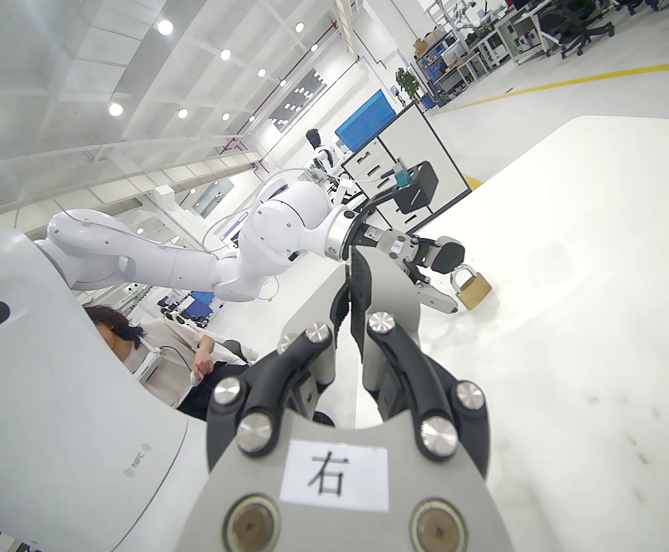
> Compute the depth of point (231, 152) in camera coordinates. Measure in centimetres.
643.6cm from the camera.
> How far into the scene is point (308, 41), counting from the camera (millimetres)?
Point (308, 41) sits about 5751mm away.
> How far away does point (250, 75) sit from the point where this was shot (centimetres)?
The depth is 513.9cm.
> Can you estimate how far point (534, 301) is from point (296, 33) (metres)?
Around 6.961m.
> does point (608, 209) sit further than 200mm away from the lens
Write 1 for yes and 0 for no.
1
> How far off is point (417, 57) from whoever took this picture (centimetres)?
It's 507.5cm away.
